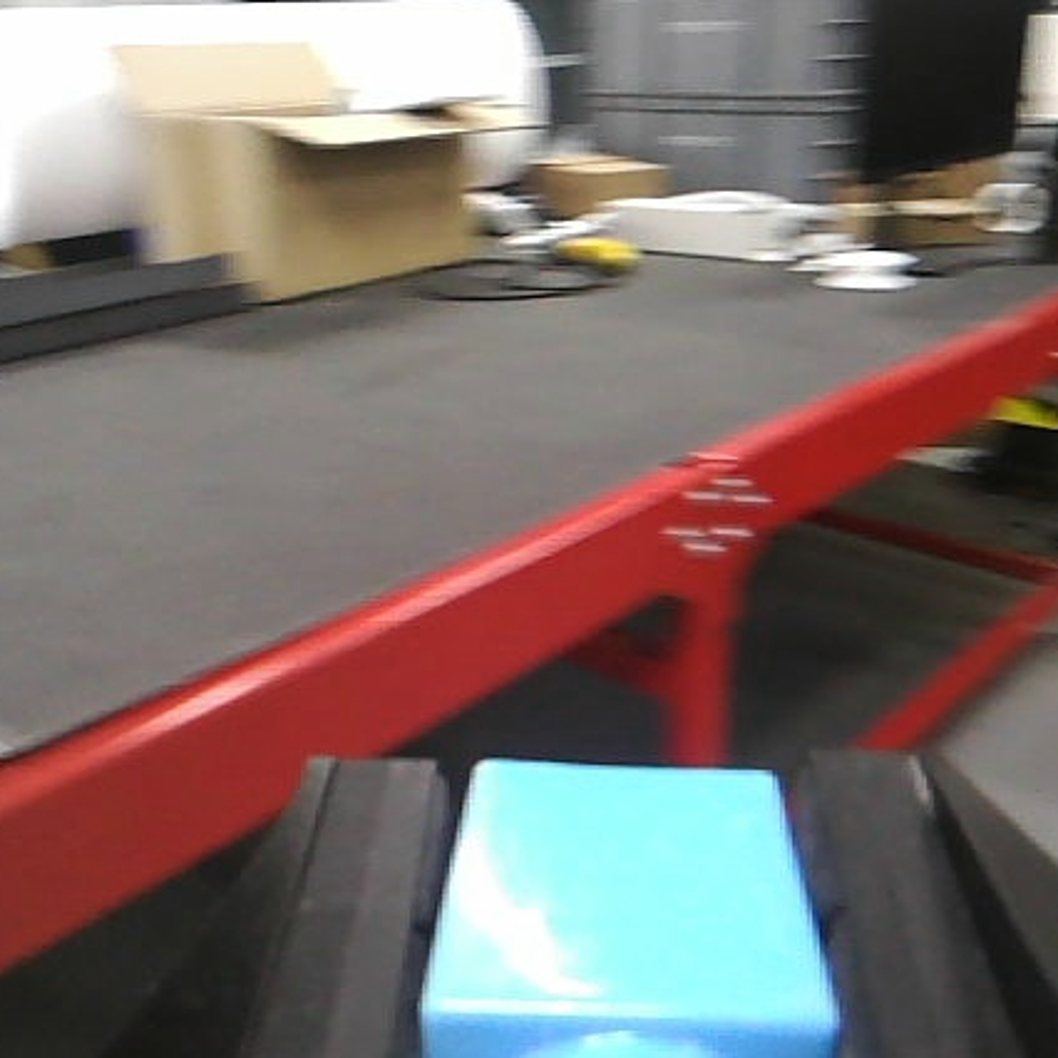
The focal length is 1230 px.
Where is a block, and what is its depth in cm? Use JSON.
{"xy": [632, 915], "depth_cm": 9.7}
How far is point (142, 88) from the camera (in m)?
1.723
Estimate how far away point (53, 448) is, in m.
1.191
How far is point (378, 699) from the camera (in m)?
0.840
